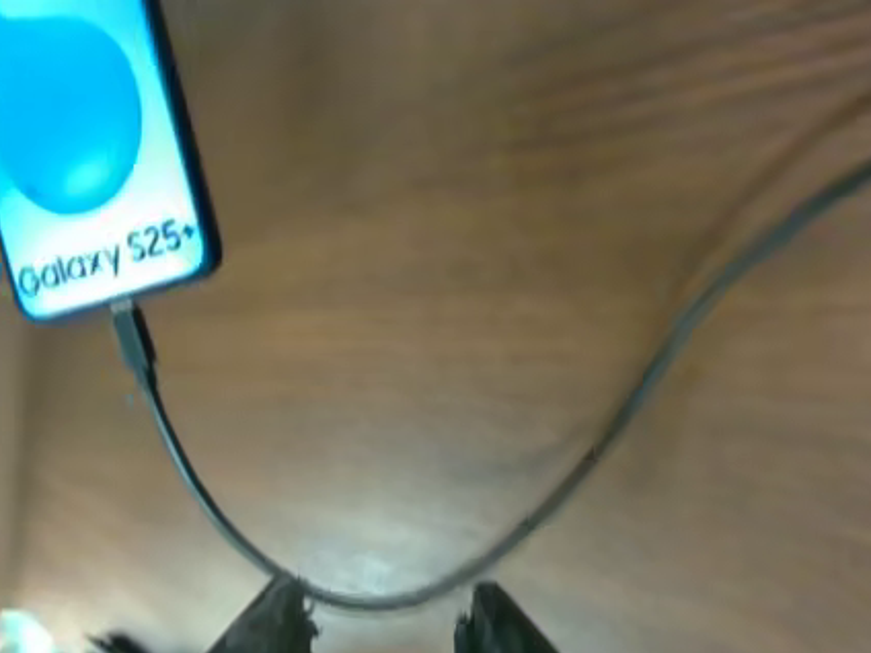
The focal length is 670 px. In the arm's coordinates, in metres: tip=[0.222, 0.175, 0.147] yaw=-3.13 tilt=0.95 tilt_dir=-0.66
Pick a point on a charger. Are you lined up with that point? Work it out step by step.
Charger: at (629, 407)
Where the gripper would land if it went straight down: (776, 519)
Gap right in the picture ~ -0.047 m
Gap up in the picture ~ 0.035 m
Picture right, in the arm's axes = (cos(yaw), sin(yaw)) = (cos(-3.13), sin(-3.13)) = (-1.000, -0.012)
Picture up, in the arm's axes = (-sin(yaw), cos(yaw)) = (0.012, -1.000)
Move = gap right * picture right + gap up * picture up = -0.047 * (-1.000, -0.012) + 0.035 * (0.012, -1.000) = (0.047, -0.034) m
Goal = tip + move = (0.222, 0.175) + (0.047, -0.034) = (0.269, 0.141) m
Distance to move = sqrt(0.047**2 + (-0.034)**2) = 0.058 m
Lined up (within 0.02 m)? 0.058 >= 0.02, so no
